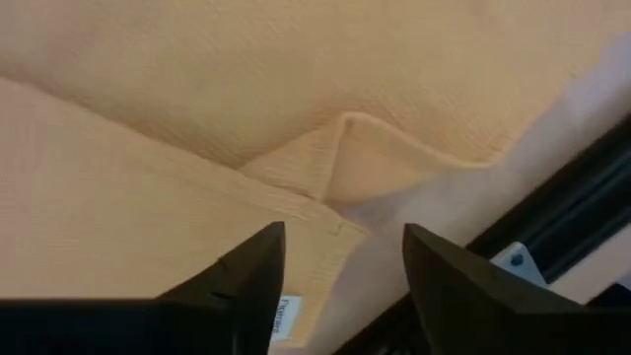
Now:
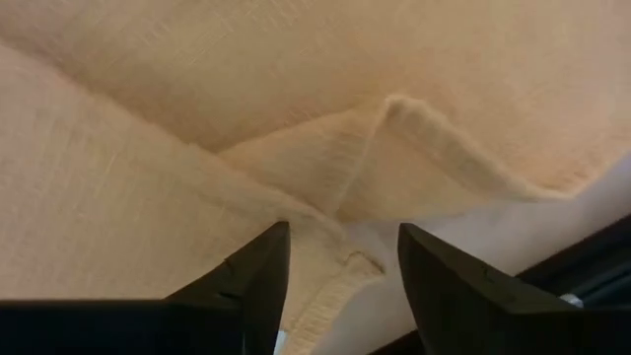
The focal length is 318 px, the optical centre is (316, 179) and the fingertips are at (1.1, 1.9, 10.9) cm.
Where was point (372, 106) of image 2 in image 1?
[334, 121]
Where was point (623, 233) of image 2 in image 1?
[549, 188]
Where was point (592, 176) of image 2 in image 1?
[504, 148]
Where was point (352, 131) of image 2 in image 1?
[328, 138]
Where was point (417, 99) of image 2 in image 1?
[363, 112]
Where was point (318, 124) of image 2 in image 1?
[304, 137]
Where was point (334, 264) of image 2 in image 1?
[329, 235]
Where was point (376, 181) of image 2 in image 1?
[347, 171]
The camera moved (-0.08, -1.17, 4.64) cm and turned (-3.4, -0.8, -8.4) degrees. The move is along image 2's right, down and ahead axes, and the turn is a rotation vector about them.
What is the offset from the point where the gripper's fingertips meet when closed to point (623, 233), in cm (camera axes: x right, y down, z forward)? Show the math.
Same point in image 1: (549, 188)
Lens distortion: small
Corrected for the turn = (549, 188) rotated by (3.4, 0.8, 8.4) degrees = (553, 204)
Parallax in x = 553 - 623 = -70 px
Pixels from centre = 553 - 316 = 237 px
Depth = (focal length · move right - pixels from centre · move ahead) / parallax = (318 · (-0.08) - 237 · 4.64) / (-70) = (-25.44 - 1099.68) / (-70) = -1125.12 / (-70) = 16.1 cm
Right of the camera ≈ 15.7 cm
Down from the camera ≈ 2.8 cm
From the fingertips = (right, down, depth) - fingertips = (15.7, 2.8, 16.1) - (1.1, 1.9, 10.9) = (14.6, 0.9, 5.2) cm
Between the fingers? no
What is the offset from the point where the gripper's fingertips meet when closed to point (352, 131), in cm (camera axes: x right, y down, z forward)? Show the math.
Same point in image 1: (328, 138)
Lens distortion: small
Corrected for the turn = (328, 138) rotated by (3.4, 0.8, 8.4) degrees = (340, 121)
Parallax in x = 340 - 352 = -12 px
Pixels from centre = 340 - 316 = 24 px
Depth = (focal length · move right - pixels from centre · move ahead) / parallax = (318 · (-0.08) - 24 · 4.64) / (-12) = (-25.44 - 111.36) / (-12) = -136.8 / (-12) = 11.4 cm
Right of the camera = (x - centre x) · depth / focal length = (352 - 316) · 11.4 / 318 = 1.3 cm
Down from the camera = (y - centre y) · depth / focal length = (131 - 179) · 11.4 / 318 = -1.7 cm
From the fingertips = (right, down, depth) - fingertips = (1.3, -1.7, 11.4) - (1.1, 1.9, 10.9) = (0.2, -3.6, 0.5) cm
Between the fingers? no
